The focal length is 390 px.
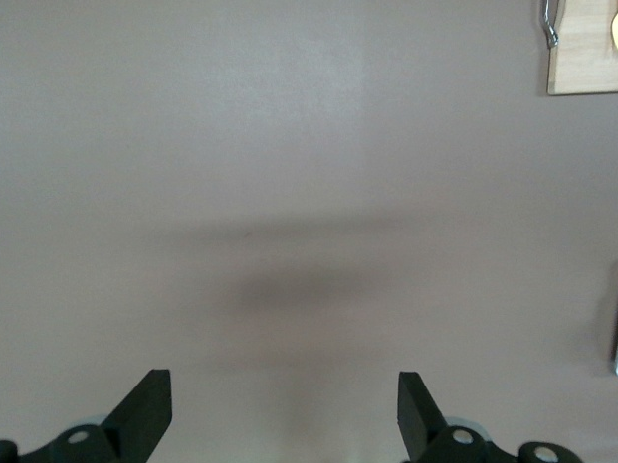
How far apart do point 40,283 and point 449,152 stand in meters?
0.611

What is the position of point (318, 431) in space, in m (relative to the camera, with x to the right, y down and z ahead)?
(0.016, 0.329, 0.626)

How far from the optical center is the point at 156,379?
0.152m

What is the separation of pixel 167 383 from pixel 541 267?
0.592 meters

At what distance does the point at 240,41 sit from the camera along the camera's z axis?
49.2cm

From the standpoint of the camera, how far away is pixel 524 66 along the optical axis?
1.684 feet

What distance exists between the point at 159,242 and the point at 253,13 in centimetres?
32.9

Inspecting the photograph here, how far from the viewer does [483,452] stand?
0.098m

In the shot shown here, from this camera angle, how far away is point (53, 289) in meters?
0.554

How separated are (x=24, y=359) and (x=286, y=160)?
0.494 meters

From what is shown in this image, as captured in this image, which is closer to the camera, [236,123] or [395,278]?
[236,123]

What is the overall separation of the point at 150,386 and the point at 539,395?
2.273ft

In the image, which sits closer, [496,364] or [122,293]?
[122,293]

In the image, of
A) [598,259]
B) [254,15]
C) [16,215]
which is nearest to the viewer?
[254,15]

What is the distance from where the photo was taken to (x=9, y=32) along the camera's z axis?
47.8 centimetres

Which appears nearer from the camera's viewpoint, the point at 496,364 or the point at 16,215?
the point at 16,215

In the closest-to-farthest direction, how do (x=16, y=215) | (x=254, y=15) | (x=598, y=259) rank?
(x=254, y=15) → (x=16, y=215) → (x=598, y=259)

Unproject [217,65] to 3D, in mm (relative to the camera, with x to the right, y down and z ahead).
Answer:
(-118, -215, 497)

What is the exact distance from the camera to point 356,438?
633 millimetres

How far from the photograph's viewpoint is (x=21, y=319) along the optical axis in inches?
22.13

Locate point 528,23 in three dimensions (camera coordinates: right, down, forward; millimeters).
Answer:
(288, -273, 502)

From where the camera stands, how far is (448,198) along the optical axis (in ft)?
1.801

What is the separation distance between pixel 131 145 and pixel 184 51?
0.141 m
